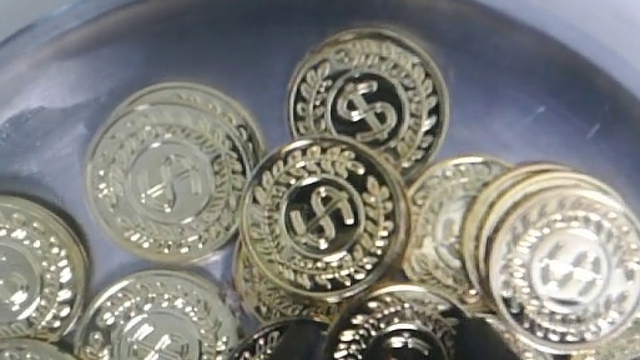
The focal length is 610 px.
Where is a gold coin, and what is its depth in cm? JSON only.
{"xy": [324, 221], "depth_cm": 12.4}
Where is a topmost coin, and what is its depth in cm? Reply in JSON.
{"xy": [366, 86], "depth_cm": 12.7}
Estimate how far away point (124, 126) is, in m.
0.127
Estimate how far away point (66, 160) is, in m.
0.128
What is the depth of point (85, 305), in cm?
12.8
